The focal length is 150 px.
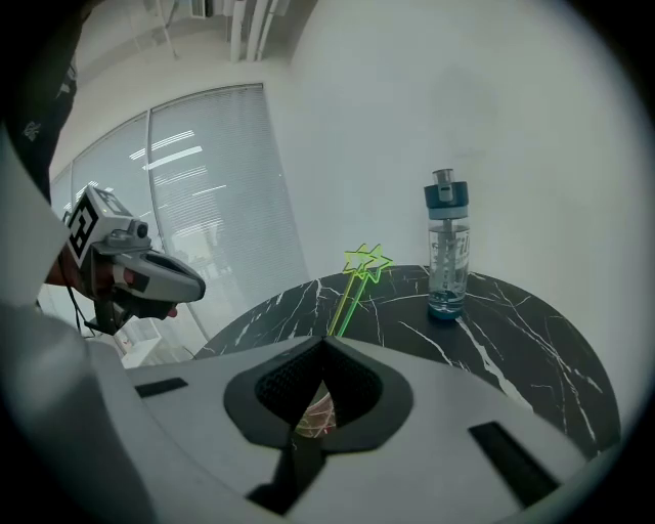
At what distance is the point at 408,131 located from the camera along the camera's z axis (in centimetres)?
44.6

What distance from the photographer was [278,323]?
36.1 centimetres

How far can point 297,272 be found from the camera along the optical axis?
136.5 centimetres

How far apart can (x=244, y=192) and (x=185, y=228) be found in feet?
1.781

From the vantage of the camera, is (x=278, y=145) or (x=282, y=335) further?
(x=278, y=145)

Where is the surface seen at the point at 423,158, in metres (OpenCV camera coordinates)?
(0.353, -0.372, 0.450)

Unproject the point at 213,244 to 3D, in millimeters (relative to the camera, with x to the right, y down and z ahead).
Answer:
(-882, -119, 1036)

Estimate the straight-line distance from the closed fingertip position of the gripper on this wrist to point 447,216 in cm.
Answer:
23.8

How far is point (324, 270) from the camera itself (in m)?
1.202

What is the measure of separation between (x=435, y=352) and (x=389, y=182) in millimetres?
640

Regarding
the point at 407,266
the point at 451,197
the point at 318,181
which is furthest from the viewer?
the point at 318,181

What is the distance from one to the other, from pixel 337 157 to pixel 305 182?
34.9 centimetres

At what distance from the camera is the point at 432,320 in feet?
0.832

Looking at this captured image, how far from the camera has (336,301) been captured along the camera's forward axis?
0.410m

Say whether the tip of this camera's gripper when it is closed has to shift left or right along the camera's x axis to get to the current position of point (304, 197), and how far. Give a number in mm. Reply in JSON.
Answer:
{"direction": "left", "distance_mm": 161}

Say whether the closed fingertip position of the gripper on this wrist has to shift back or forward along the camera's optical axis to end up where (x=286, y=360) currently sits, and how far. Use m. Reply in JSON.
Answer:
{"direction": "back", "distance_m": 0.039}

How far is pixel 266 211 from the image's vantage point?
1168 mm

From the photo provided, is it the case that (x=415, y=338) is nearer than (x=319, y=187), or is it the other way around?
(x=415, y=338)

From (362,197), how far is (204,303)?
1440mm

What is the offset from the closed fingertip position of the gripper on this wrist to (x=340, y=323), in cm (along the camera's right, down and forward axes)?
(3.6, 8.7, 21.1)

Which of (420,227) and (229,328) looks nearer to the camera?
(229,328)

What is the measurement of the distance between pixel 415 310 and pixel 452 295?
0.312 feet

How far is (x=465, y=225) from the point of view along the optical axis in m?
0.185

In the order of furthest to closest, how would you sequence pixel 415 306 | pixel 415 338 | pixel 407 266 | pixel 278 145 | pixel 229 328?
pixel 278 145 > pixel 407 266 > pixel 229 328 > pixel 415 306 > pixel 415 338

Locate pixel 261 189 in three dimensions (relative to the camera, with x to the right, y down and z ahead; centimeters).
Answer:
(-52.6, -56.0, 112.3)

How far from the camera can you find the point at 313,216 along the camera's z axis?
1092mm

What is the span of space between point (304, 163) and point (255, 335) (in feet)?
3.508
